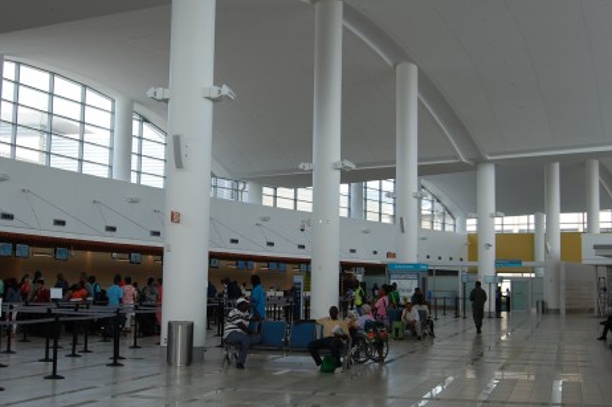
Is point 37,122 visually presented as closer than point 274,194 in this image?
Yes

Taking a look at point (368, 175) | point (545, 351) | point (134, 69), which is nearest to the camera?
point (545, 351)

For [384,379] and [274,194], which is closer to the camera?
[384,379]

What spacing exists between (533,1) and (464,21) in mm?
2228

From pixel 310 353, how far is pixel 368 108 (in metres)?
22.1

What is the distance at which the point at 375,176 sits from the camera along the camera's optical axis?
134 ft

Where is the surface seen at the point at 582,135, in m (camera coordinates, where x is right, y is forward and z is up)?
(12.04, 34.58, 2.96)

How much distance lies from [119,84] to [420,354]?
19.9 meters

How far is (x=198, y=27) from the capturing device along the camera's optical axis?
13.9m

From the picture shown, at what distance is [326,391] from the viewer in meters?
10.4

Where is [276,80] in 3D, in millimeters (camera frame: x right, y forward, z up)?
(-1230, 31792, 5071)

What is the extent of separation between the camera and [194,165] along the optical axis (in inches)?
542

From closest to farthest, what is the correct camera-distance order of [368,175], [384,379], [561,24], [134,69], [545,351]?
[384,379]
[545,351]
[561,24]
[134,69]
[368,175]

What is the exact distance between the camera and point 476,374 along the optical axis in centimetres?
1282

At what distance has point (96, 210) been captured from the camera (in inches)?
985

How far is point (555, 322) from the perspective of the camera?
104ft

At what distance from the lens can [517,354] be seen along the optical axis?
665 inches

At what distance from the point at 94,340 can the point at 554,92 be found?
20402mm

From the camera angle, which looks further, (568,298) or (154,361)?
(568,298)

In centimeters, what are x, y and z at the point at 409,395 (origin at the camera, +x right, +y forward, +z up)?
(135, 1021, -250)

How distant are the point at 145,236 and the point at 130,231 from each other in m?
0.76

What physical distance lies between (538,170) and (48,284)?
34.8 meters

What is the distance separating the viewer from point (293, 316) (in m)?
26.5
